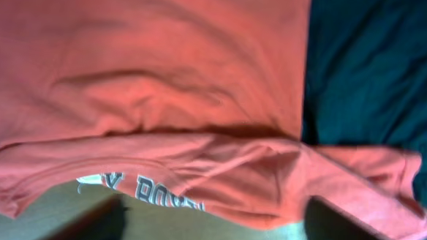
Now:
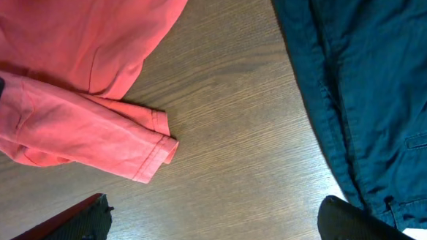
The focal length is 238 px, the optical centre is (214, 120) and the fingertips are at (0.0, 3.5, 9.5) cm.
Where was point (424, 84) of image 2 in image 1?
[379, 127]
